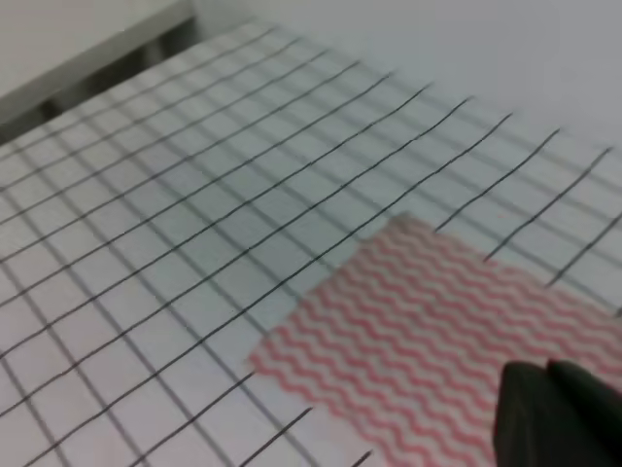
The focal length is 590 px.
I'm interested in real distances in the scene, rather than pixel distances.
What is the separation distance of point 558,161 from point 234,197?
0.985ft

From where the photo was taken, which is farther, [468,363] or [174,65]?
[174,65]

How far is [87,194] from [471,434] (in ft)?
1.313

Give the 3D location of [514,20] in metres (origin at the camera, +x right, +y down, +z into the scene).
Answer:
(0.192, -0.206, 0.534)

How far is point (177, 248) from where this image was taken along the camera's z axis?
511 mm

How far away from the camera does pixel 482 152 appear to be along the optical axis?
0.566 metres

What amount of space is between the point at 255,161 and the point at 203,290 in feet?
0.545

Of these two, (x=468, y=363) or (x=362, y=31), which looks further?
(x=362, y=31)

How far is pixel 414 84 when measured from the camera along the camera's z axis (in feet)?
2.138

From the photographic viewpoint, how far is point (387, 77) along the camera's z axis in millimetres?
661

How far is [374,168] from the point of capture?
564 mm

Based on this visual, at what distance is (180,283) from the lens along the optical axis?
1.575ft

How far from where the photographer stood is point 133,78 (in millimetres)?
687

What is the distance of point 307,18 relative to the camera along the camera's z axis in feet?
2.353

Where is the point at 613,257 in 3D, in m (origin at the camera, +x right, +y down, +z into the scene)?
(0.245, 0.005, 0.467)

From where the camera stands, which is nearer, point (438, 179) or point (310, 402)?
point (310, 402)

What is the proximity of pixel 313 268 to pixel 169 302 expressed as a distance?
0.118 metres

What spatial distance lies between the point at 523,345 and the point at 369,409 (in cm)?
12.0

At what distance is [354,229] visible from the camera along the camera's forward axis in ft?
1.668

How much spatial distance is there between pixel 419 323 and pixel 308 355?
0.086 metres

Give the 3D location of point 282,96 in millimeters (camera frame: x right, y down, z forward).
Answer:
(-20, -169, 650)
